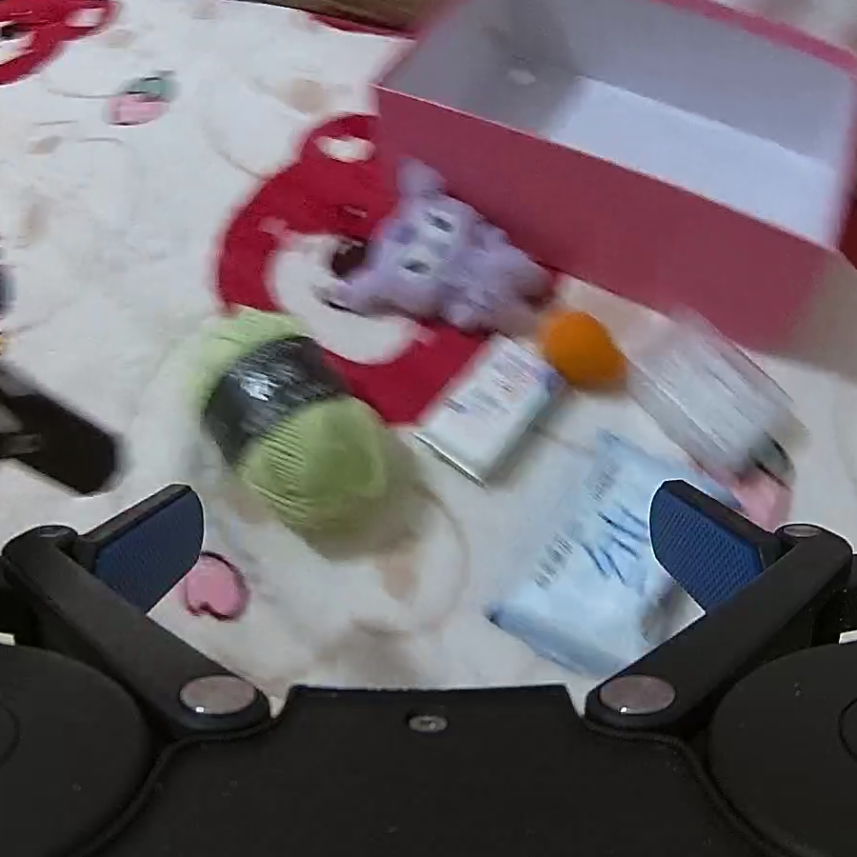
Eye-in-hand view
### Suppose two copies of the blue wipes pack slid sideways at the same speed in opposite directions. Which way, left or right, is the one that exits the photo last going?
left

### Seen by the camera, which item is not farther left, the blue wipes pack or the purple plush?
the blue wipes pack

### If the photo is rotated 180 degrees, on which side of the green yarn ball does the purple plush appear, right or left?
left

### Measuring distance in pixels from the image's bottom edge, which of the orange sponge or the blue wipes pack is closer?
the blue wipes pack

### After a quarter turn clockwise, is the orange sponge below or above the green yarn ball?
below

